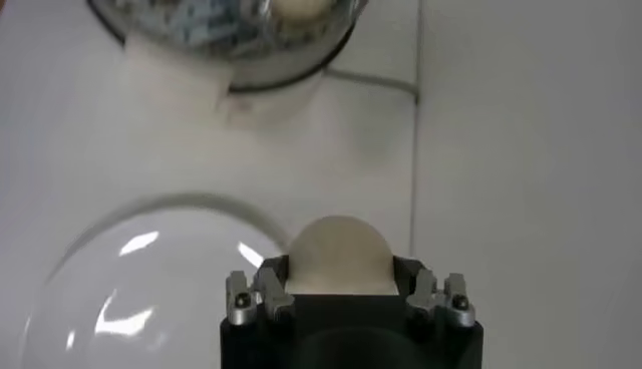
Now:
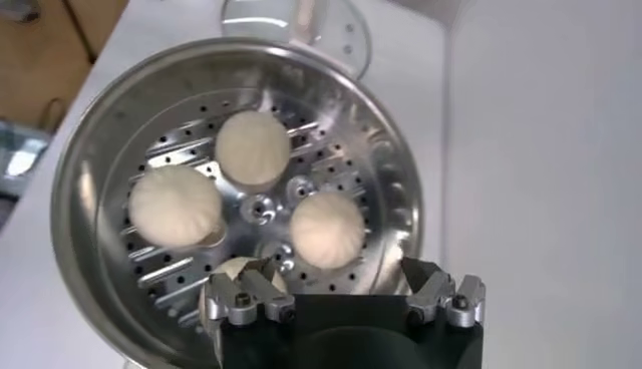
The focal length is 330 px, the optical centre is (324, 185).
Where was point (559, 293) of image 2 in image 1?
out of view
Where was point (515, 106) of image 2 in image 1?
out of view
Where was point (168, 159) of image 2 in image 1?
out of view
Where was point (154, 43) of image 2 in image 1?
out of view
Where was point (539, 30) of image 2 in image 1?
out of view
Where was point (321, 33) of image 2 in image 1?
out of view
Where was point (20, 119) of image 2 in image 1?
out of view
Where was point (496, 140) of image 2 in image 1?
out of view
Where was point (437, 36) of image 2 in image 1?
out of view
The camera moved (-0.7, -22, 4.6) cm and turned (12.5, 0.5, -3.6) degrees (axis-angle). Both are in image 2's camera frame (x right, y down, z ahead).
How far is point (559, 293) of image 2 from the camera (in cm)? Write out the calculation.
In image 1: out of view, so can't triangulate
Depth by eye ≈ 34.0 cm
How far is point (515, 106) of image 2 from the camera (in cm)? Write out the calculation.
In image 1: out of view, so can't triangulate
Depth by eye ≈ 47.9 cm
